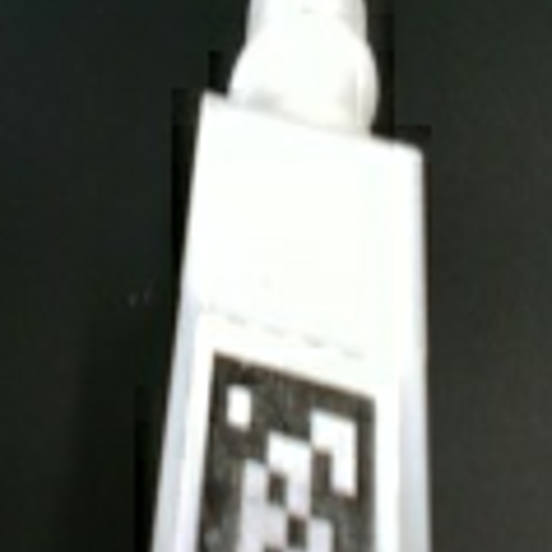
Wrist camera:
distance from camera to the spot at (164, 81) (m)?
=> 0.137 metres from the camera.
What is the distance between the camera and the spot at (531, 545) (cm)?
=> The depth is 12.0 centimetres.
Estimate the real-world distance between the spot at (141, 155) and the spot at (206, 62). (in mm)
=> Looks like 18 millimetres.
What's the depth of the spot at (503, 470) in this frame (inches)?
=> Around 4.8 inches.
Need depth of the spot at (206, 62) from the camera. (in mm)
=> That's 140 millimetres.
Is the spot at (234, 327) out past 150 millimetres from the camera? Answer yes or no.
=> No
